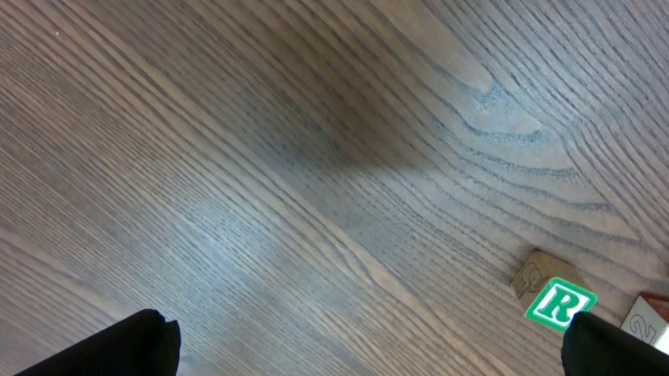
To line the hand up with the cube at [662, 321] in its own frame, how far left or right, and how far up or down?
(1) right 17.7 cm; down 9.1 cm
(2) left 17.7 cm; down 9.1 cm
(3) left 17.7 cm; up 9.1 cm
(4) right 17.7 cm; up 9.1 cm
1
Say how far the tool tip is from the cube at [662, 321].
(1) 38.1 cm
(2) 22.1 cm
2
